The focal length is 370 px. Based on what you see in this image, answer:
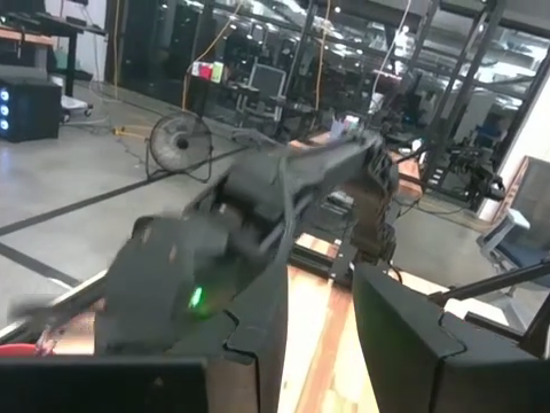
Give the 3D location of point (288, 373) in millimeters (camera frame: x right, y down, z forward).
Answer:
(19, 238, 525)

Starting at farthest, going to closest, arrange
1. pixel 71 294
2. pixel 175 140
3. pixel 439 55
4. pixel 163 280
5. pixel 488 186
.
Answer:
pixel 439 55, pixel 175 140, pixel 488 186, pixel 71 294, pixel 163 280

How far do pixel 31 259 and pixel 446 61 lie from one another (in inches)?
175.74

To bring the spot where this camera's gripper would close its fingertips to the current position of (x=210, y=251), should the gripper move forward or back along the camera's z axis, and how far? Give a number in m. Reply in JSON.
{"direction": "forward", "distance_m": 0.135}

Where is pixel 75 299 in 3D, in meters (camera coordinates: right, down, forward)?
(-0.283, 0.133, 0.535)

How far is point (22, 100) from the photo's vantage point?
123.67 inches

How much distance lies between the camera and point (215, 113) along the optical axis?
4.915m

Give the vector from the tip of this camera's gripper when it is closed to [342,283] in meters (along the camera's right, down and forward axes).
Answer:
(0.128, 0.145, 0.673)

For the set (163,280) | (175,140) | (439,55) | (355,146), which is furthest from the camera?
(439,55)

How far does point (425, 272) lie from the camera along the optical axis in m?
2.916

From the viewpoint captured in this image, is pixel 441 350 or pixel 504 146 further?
pixel 504 146

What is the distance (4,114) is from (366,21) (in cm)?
383.6

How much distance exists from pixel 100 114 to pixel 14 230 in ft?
8.994

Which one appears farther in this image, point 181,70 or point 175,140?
point 181,70

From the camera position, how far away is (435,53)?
169.00 inches

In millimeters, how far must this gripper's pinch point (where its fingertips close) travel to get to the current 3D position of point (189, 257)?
134

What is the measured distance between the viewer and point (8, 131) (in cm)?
316.4

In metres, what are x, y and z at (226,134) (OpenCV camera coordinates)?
(-0.636, -0.944, 4.953)

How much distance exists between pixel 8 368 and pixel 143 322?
20.4cm

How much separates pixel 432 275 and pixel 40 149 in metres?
3.423

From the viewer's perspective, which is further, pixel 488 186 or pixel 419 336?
pixel 488 186

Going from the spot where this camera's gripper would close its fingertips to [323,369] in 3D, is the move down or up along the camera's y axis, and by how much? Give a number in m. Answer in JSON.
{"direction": "down", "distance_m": 0.224}

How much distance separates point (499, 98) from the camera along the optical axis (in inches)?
174.79

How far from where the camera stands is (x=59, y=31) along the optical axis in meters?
3.527

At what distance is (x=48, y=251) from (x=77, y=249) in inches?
5.37

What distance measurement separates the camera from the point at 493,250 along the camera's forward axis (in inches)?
94.53

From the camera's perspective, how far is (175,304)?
0.716ft
